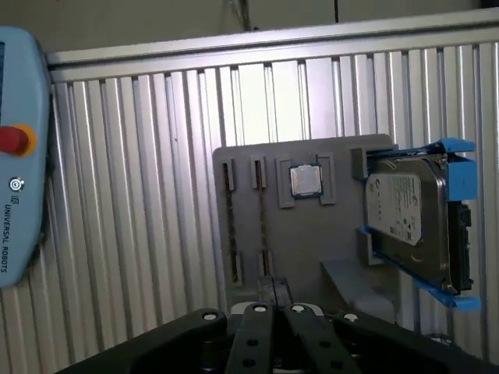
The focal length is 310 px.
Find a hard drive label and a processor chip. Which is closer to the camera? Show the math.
Hard drive label: pixel (392, 194), depth: about 27.9 cm
Processor chip: pixel (306, 175), depth: about 34.3 cm
Compare the depths: 27.9 < 34.3
Answer: hard drive label
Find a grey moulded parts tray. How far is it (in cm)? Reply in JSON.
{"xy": [290, 198], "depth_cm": 35.0}
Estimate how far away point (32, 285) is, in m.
0.394
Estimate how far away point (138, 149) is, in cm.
37.0
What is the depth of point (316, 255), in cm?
36.1
